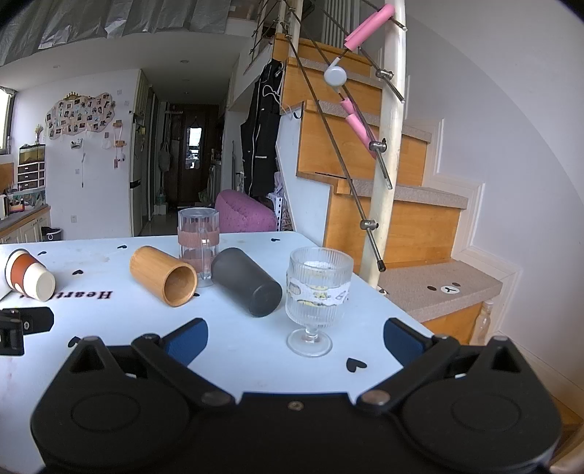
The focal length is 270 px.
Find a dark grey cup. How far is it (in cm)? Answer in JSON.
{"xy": [245, 280], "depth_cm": 37.7}
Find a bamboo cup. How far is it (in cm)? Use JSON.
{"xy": [162, 275], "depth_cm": 35.2}
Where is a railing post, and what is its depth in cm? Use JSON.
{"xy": [392, 145], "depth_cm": 49.8}
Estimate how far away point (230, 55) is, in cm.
192.2
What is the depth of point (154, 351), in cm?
7.0
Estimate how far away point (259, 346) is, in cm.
32.6
